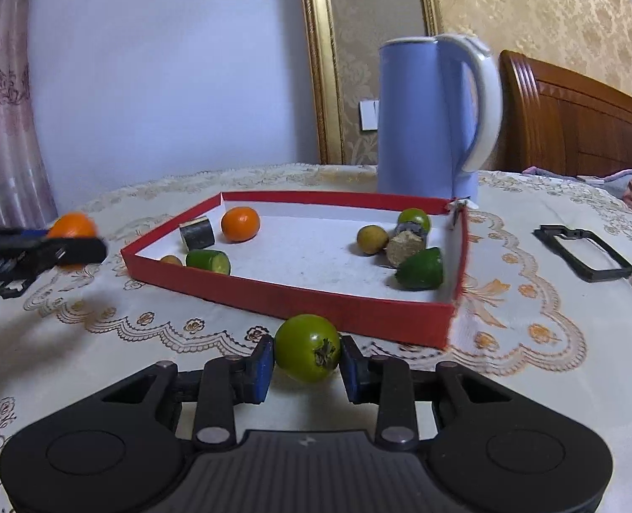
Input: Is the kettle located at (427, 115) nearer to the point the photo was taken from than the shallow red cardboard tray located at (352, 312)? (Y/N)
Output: N
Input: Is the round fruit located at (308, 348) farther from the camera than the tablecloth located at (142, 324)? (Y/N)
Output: N
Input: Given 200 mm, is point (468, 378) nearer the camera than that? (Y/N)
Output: Y
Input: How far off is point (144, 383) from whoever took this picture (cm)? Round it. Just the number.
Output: 7
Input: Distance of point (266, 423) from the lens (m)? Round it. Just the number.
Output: 0.15
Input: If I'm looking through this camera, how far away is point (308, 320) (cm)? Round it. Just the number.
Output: 13
